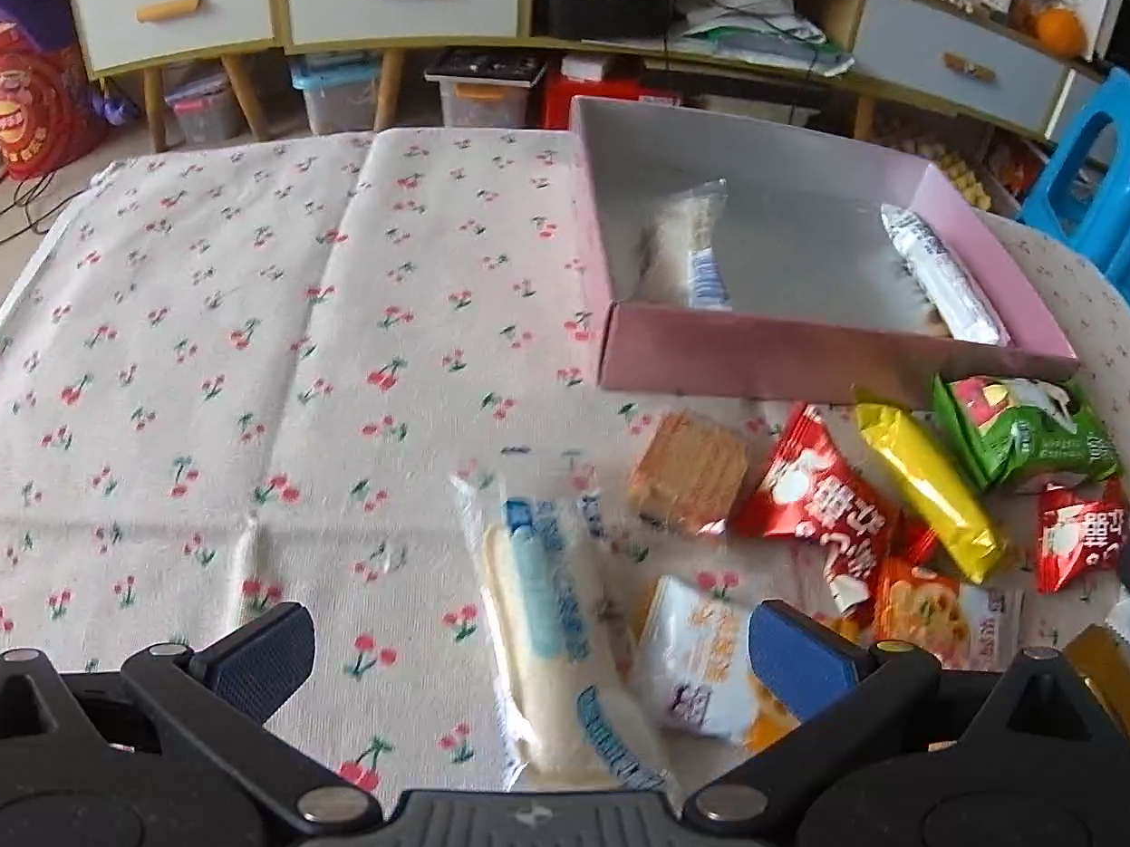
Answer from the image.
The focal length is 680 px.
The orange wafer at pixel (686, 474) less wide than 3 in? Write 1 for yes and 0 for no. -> 1
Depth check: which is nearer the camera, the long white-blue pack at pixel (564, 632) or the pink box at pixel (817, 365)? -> the long white-blue pack
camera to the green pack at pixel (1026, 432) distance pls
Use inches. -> 8.8 in
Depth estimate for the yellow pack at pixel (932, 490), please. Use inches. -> 8.3 in
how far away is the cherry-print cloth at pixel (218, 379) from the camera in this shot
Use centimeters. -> 26.9 cm
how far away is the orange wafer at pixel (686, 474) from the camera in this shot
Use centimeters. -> 22.5 cm
